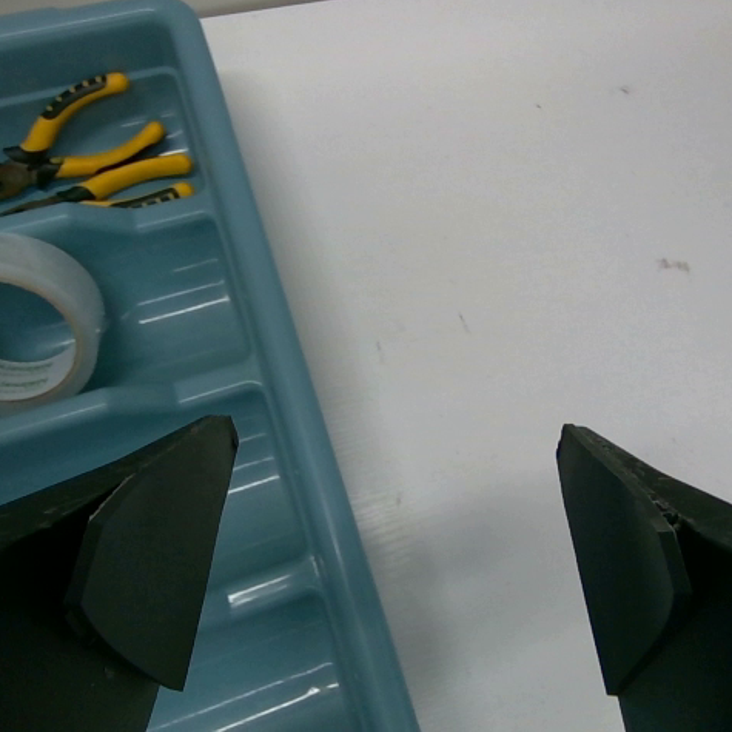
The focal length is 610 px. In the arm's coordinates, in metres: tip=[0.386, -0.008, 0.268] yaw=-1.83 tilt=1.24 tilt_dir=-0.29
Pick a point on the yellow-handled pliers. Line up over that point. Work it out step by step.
Yellow-handled pliers: at (31, 165)
Going straight down, the gripper lands at: (372, 531)
Gap right in the picture ≈ -0.246 m
Gap up in the picture ≈ 0.236 m
Picture right, in the arm's axes = (cos(yaw), sin(yaw)) = (cos(-1.83), sin(-1.83)) = (-0.256, -0.967)
Picture up, in the arm's axes = (-sin(yaw), cos(yaw)) = (0.967, -0.256)
Move = gap right × picture right + gap up × picture up = -0.246 × (-0.256, -0.967) + 0.236 × (0.967, -0.256) = (0.291, 0.177) m
New position = tip + move = (0.386, -0.008) + (0.291, 0.177) = (0.677, 0.169) m
Length of the move = √(0.291² + 0.177²) = 0.341 m
Already lined up (within 0.02 m)? 0.341 ≥ 0.02, so no
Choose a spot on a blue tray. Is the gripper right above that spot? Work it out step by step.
Blue tray: at (295, 654)
Going straight down, the gripper lands at: (372, 531)
Gap right in the picture ≈ -0.041 m
Gap up in the picture ≈ -0.070 m
Picture right, in the arm's axes = (cos(yaw), sin(yaw)) = (cos(-1.83), sin(-1.83)) = (-0.256, -0.967)
Picture up, in the arm's axes = (-sin(yaw), cos(yaw)) = (0.967, -0.256)
Move = gap right × picture right + gap up × picture up = -0.041 × (-0.256, -0.967) + (-0.070) × (0.967, -0.256) = (-0.057, 0.058) m
New position = tip + move = (0.386, -0.008) + (-0.057, 0.058) = (0.329, 0.050) m
Length of the move = √((-0.057)² + 0.058²) = 0.081 m
Lined up (within 0.02 m)? 0.081 ≥ 0.02, so no
